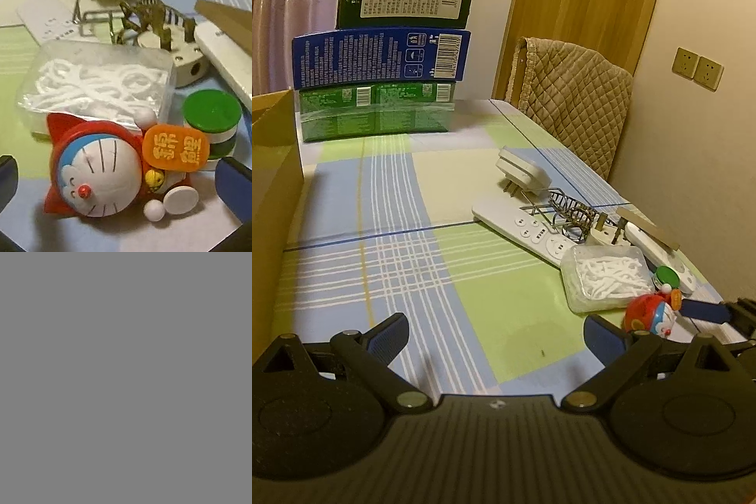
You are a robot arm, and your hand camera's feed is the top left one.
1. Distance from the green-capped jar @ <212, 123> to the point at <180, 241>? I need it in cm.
Around 6.0cm.
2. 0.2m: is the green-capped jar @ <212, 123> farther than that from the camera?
No.
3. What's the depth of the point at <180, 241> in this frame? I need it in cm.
Around 16.4cm.
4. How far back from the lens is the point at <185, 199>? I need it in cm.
Around 16.6cm.
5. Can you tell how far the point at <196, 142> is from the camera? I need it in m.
Around 0.158m.
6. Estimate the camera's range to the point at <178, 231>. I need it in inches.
Around 6.6in.
